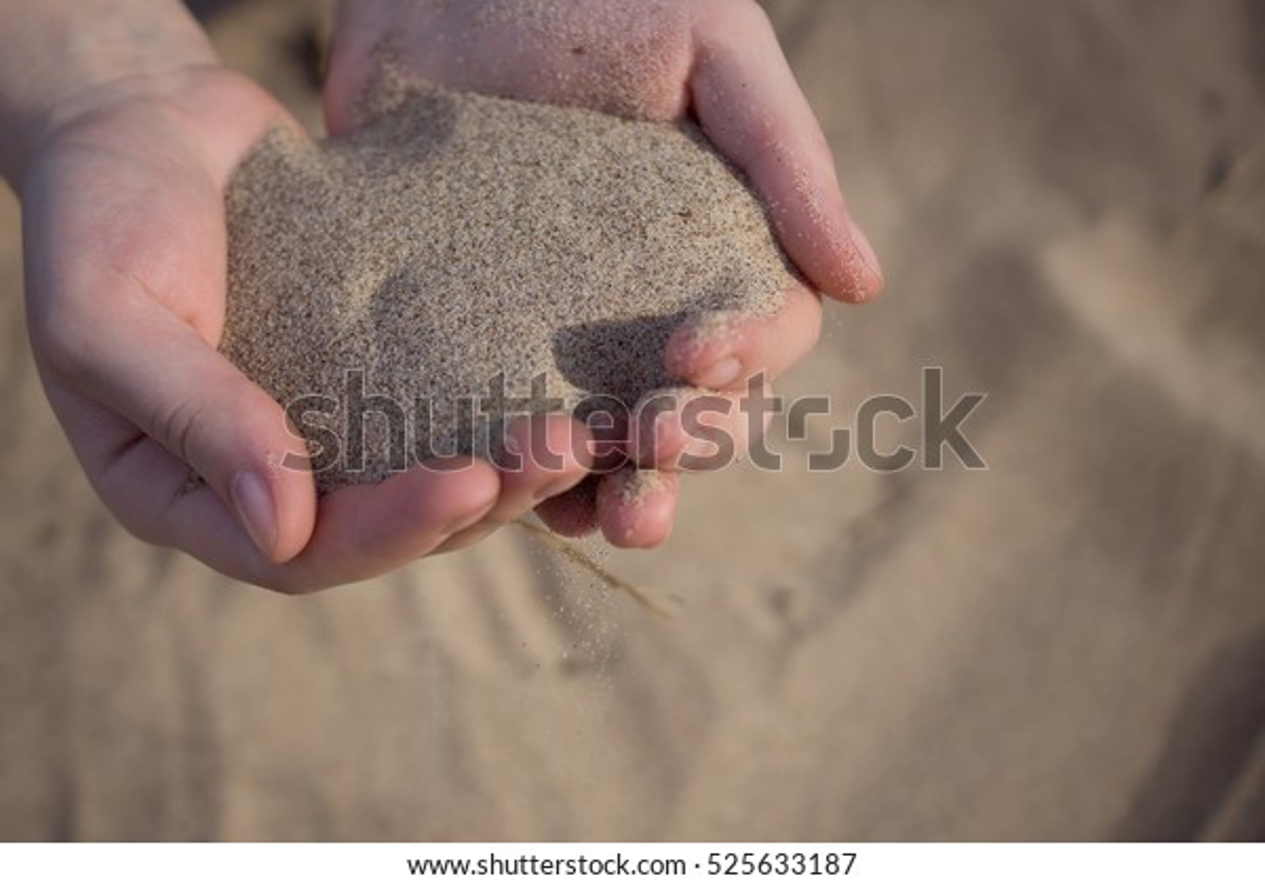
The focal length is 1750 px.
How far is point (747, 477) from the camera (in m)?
0.49
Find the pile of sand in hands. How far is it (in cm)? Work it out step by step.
Pixel: (479, 270)
Opposite edges: (230, 317), (766, 220)
Apparent size = √((766 - 230)² + (317 - 220)²) = 545 px
True size ≈ 11.5 cm
Distance from the camera = focal length × true size / apparent size = 1750 × 11.5 / 545 = 36.9 cm
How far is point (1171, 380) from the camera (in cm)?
48.5
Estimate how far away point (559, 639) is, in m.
0.47
